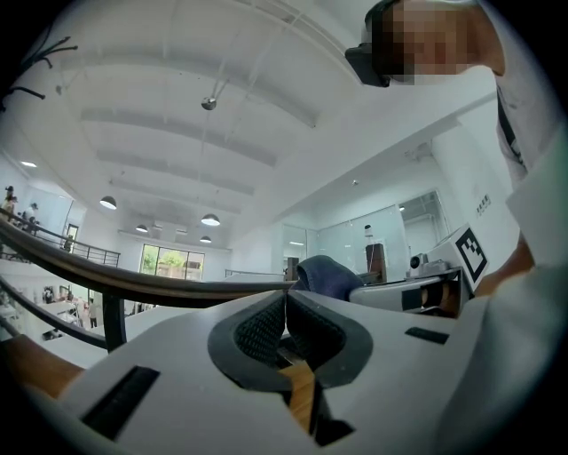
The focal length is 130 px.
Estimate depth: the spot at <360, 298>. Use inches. Roughly 4.8 inches
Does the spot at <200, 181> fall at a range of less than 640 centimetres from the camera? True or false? True
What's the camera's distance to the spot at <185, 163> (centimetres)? Roughly 342.1 centimetres
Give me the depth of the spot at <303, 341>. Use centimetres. Roughly 8.1 centimetres
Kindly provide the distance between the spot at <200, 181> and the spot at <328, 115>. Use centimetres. Roughly 433.0 centimetres
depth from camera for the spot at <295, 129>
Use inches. Roughly 112.6 inches
